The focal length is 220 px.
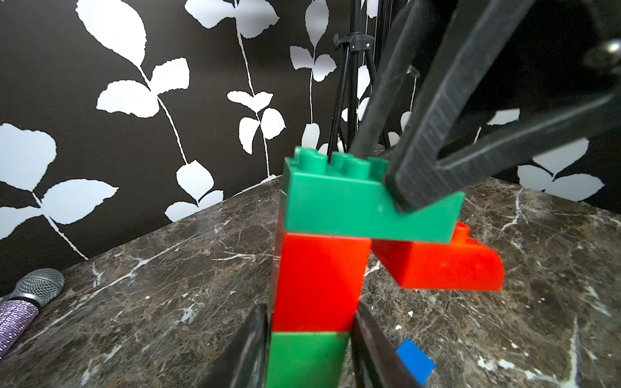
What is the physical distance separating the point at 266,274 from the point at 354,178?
33.8 cm

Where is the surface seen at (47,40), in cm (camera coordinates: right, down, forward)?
(-38.6, -20.8, 32.5)

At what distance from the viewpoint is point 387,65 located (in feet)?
0.309

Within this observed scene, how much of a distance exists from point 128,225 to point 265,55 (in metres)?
0.479

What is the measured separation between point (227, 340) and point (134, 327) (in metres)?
0.141

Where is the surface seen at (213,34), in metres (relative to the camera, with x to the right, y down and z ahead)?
(-0.189, -0.298, 0.450)

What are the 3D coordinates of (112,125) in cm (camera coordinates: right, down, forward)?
(-35.8, -10.8, 40.3)

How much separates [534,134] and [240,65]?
54.9 cm

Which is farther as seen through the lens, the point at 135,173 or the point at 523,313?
the point at 135,173

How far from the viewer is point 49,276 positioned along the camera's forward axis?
0.341 metres

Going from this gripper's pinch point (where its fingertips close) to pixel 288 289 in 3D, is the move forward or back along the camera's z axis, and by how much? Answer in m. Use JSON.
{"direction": "back", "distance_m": 0.021}

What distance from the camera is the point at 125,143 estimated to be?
42.5cm

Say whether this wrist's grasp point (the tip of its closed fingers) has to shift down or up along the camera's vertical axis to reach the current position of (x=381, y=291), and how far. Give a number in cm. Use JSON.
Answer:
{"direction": "down", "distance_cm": 9.4}

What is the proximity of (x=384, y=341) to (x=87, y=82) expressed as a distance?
53.5 cm

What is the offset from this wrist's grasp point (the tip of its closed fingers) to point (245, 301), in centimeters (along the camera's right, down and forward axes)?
(-9.1, 11.0, 23.2)

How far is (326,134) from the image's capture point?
2.433 ft

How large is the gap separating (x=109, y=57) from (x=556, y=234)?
2.747 ft

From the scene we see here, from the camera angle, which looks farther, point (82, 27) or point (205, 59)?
point (205, 59)

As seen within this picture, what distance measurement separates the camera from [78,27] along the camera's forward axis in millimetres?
339

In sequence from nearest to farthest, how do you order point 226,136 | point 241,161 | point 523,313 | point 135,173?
point 523,313 < point 135,173 < point 226,136 < point 241,161

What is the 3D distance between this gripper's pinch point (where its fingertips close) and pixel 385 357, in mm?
39

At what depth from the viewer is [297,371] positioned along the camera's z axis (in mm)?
84

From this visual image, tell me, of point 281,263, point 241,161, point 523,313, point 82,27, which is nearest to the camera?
point 281,263

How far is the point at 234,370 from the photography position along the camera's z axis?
60 millimetres

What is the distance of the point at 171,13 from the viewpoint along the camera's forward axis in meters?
0.399

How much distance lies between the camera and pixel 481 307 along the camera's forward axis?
297 mm

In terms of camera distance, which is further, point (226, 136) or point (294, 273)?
point (226, 136)
